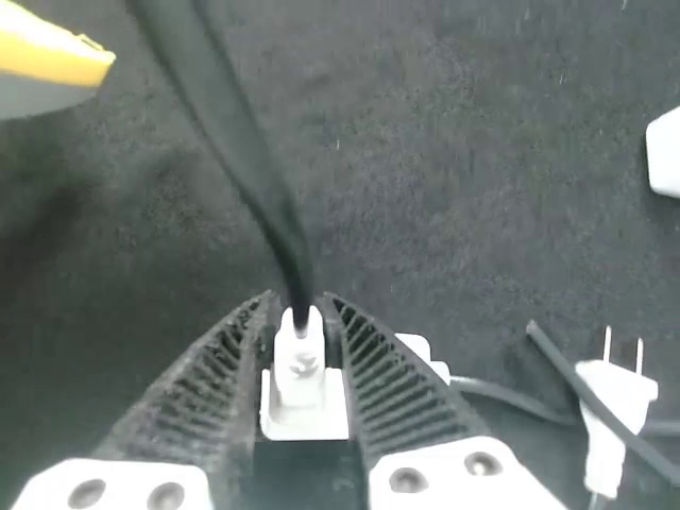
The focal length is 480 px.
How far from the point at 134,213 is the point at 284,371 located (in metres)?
0.074

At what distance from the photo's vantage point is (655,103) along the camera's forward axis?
199mm

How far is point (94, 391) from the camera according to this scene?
139 millimetres

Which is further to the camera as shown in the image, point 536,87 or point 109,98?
point 536,87

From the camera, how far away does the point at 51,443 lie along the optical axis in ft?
0.441

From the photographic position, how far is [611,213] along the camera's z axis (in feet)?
0.599

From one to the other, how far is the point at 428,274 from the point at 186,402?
0.319ft

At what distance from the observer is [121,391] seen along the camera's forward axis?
5.53 inches

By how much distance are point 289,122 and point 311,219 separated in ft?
0.117

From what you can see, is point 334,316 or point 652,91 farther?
point 652,91

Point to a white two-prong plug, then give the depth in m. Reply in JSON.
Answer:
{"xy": [302, 388], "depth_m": 0.120}

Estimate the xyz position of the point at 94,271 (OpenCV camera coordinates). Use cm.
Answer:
(-7.3, 0.7, 14.7)

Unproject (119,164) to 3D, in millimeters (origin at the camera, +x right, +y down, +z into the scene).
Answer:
(-69, -27, 155)

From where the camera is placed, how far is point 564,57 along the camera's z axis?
0.643 feet

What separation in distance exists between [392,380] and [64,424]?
0.322 feet

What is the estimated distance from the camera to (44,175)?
15.0cm

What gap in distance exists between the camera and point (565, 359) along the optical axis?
166 millimetres

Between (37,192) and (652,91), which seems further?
(652,91)
